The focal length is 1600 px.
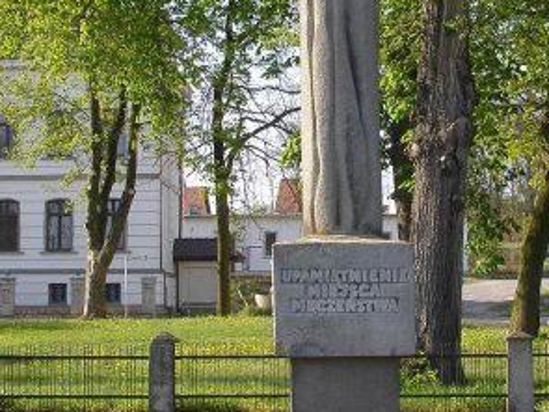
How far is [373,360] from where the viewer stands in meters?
15.3

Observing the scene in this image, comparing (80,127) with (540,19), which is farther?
(80,127)

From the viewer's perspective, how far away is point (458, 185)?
21401 mm

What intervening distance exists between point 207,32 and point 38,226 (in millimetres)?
26821

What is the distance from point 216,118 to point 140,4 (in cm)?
979

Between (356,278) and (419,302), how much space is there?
6510 millimetres

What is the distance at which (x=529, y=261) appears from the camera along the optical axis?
28464 millimetres

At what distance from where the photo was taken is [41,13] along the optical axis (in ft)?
97.0

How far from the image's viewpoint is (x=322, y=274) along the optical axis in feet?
49.5

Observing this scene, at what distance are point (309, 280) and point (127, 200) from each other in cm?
3090

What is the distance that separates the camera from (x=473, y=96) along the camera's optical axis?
21939 mm

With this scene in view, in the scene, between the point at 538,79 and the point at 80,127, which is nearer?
the point at 538,79

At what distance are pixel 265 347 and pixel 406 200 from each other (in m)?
6.84

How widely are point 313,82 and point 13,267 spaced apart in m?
44.4

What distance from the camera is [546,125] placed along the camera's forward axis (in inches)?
1166

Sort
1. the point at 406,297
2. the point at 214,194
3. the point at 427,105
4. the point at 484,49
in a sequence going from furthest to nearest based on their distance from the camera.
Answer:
the point at 214,194, the point at 484,49, the point at 427,105, the point at 406,297

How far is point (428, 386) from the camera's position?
19.7 metres

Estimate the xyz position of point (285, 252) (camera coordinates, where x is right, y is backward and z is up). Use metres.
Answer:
(0.11, -15.03, -0.43)

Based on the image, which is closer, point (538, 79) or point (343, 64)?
point (343, 64)

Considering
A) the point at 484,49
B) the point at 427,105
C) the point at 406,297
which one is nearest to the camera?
the point at 406,297

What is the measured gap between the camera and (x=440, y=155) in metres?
21.3

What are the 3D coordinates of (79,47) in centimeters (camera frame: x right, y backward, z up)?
(-379, -3114, 307)

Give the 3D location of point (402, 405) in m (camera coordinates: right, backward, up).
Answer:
(1.53, -19.19, -2.38)
